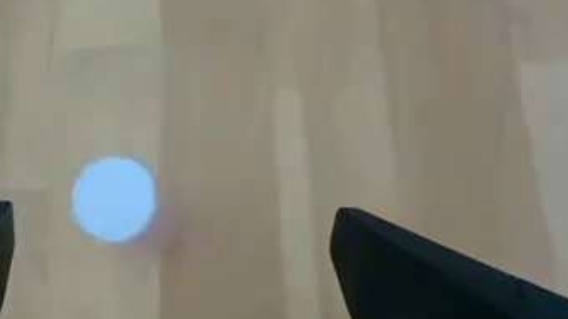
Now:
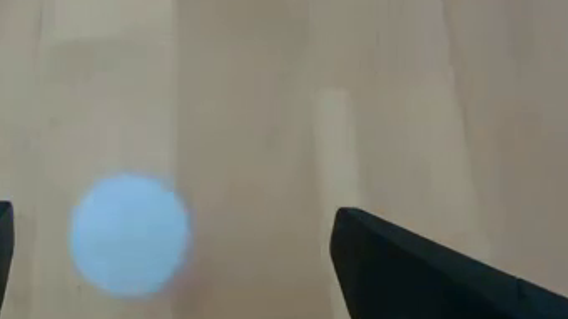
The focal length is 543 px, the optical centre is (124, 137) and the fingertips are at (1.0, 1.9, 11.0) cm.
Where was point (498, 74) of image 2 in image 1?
[420, 76]
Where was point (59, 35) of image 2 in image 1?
[67, 41]
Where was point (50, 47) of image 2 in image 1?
[61, 52]
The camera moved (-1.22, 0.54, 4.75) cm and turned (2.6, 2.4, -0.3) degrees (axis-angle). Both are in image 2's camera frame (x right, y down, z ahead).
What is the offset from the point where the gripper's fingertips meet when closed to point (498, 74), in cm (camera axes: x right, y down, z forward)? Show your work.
Same point in image 1: (420, 76)
Lens distortion: small
Corrected for the turn = (420, 76) rotated by (-2.6, -2.4, 0.3) degrees = (390, 103)
Parallax in x = 390 − 498 = -108 px
Pixels from centre = 390 − 124 = 266 px
Depth = (focal length × move right − pixels from centre × move ahead) ÷ parallax = (543 × (-1.22) − 266 × 4.75) ÷ (-108) = (-662.46 − 1263.5) ÷ (-108) = -1925.96 ÷ (-108) = 17.8 cm
Right of the camera = (x − centre x) × depth ÷ focal length = (498 − 124) × 17.8 ÷ 543 = 12.3 cm
Down from the camera = (y − centre y) × depth ÷ focal length = (74 − 137) × 17.8 ÷ 543 = -2.1 cm
From the fingertips = (right, down, depth) − fingertips = (12.3, -2.1, 17.8) − (1.0, 1.9, 11.0) = (11.3, -4.0, 6.8) cm
Would closing now pinch that exact spot? no
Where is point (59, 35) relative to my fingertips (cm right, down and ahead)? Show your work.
Same point in image 1: (67, 41)
Lens distortion: small
Corrected for the turn = (67, 41) rotated by (-2.6, -2.4, 0.3) degrees = (45, 65)
Parallax in y = 65 − 35 = 30 px
Pixels from centre = 65 − 137 = -72 px
Depth = (focal length × move down − pixels from centre × move ahead) ÷ parallax = (543 × 0.54 − (-72) × 4.75) ÷ 30 = (293.22 − (-342)) ÷ 30 = 635.22 ÷ 30 = 21.2 cm
Right of the camera = (x − centre x) × depth ÷ focal length = (59 − 124) × 21.2 ÷ 543 = -2.5 cm
Down from the camera = (y − centre y) × depth ÷ focal length = (35 − 137) × 21.2 ÷ 543 = -4.0 cm
From the fingertips = (right, down, depth) − fingertips = (-2.5, -4.0, 21.2) − (1.0, 1.9, 11.0) = (-3.5, -5.9, 10.2) cm
Would closing now pinch that exact spot? no
